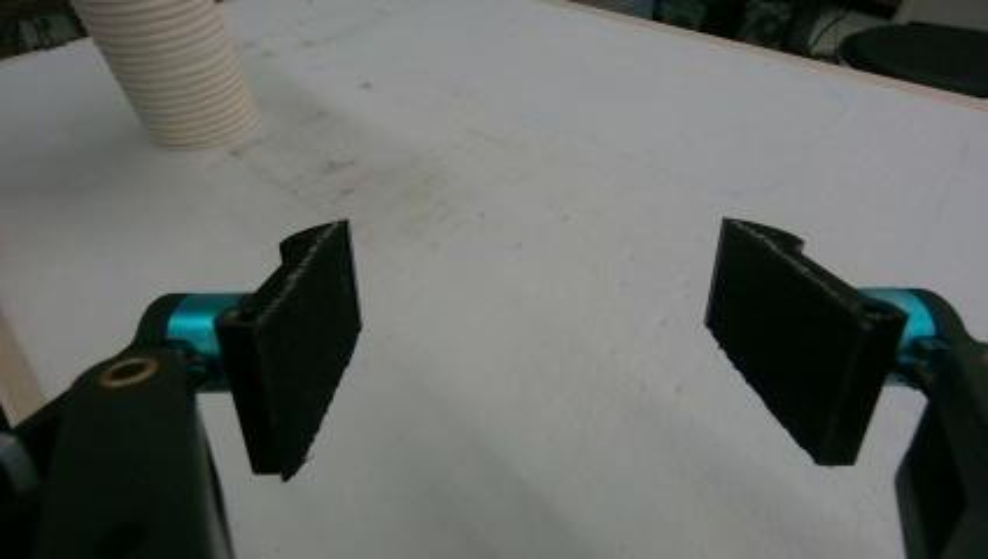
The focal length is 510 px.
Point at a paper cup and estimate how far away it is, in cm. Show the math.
Pixel: (159, 38)
Endpoints: (119, 85), (223, 33)
Size in pixels = √((223 - 119)² + (85 - 33)²) = 116 px
True size ≈ 7.2 cm
Distance from the camera = focal length · true size / size in pixels = 510 · 7.2 / 116 = 31.7 cm
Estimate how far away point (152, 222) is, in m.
0.280
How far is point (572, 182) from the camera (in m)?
0.294
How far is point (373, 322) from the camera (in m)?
0.223
